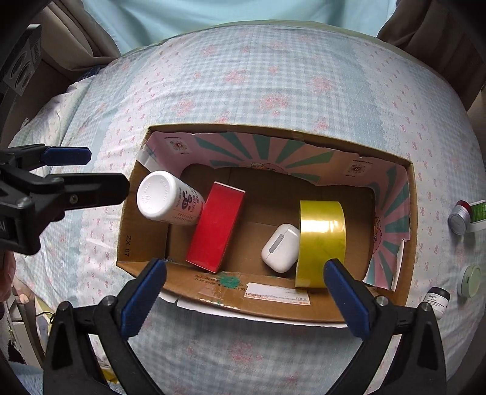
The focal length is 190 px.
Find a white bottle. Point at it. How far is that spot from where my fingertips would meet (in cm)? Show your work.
Where the fingertips would meet: pixel (244, 259), depth ≈ 12.9 cm
White bottle: pixel (164, 198), depth ≈ 16.2 cm
Ahead = object depth - fingertip depth = 16.2 - 12.9 = 3.3 cm
Right of the fingertips ≈ -7.4 cm
Down from the fingertips ≈ -4.6 cm
Straight-line distance = sqrt(ahead^2 + right^2 + down^2) = sqrt(3.3^2 + (-7.4)^2 + (-4.6)^2) = 9.3 cm
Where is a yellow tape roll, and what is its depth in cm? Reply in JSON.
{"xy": [323, 227], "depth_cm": 15.1}
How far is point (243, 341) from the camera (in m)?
0.219
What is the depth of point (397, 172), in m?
0.156
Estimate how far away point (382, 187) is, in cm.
19.6
